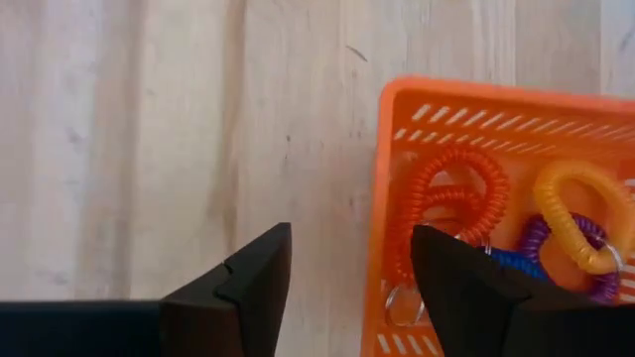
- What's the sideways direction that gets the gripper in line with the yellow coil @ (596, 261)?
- right
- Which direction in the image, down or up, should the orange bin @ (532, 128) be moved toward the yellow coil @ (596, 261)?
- down
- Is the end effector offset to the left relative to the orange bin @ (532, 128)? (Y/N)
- Y
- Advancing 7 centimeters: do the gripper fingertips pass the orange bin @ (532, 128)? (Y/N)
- Y
